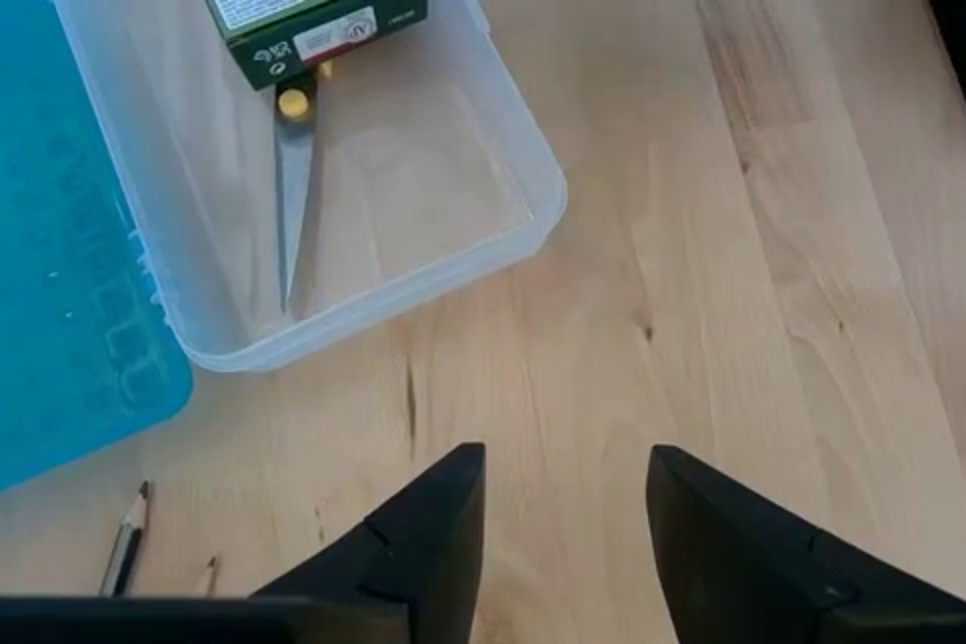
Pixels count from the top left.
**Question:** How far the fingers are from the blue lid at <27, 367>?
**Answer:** 8.5in

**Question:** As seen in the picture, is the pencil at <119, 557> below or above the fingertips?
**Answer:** below

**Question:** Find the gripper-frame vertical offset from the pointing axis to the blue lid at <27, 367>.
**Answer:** 0.9in down

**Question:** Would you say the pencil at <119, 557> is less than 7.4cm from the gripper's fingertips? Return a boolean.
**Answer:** false

